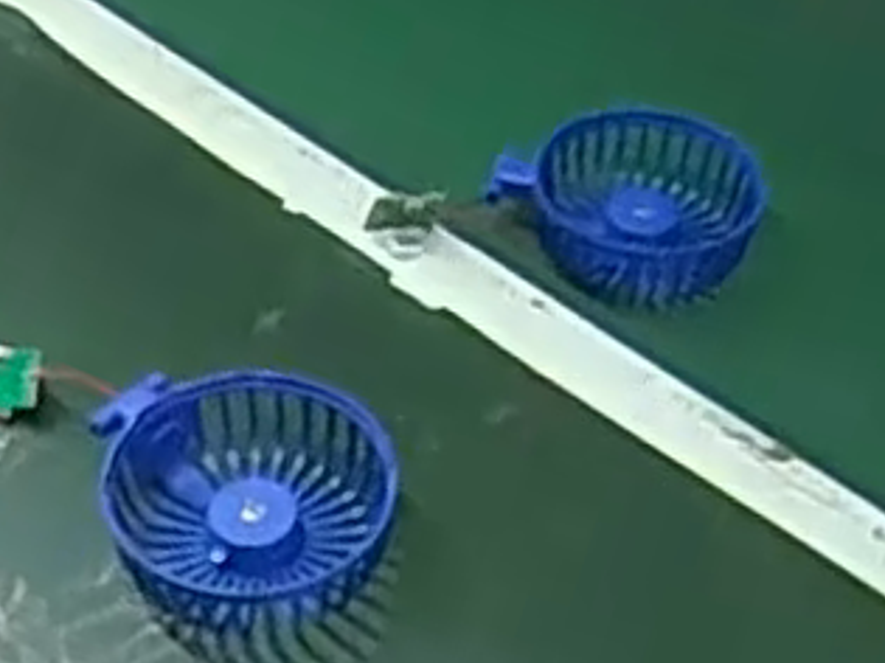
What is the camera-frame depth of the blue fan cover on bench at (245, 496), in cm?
54.4
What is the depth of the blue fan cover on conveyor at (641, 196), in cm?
67.2
